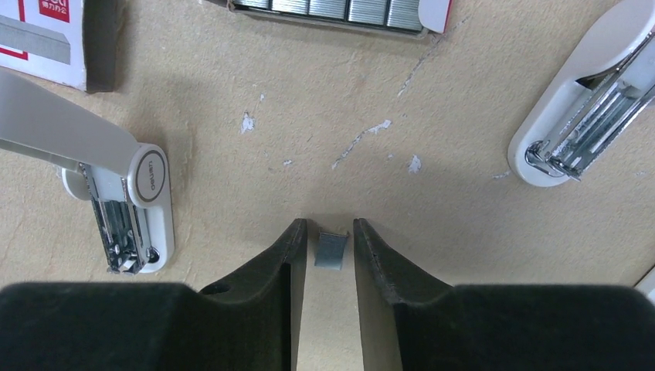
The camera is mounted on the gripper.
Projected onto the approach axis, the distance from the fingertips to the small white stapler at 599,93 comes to 1.1 cm.
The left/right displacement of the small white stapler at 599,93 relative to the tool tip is 8.9 cm right.
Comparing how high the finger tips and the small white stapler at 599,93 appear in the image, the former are lower.
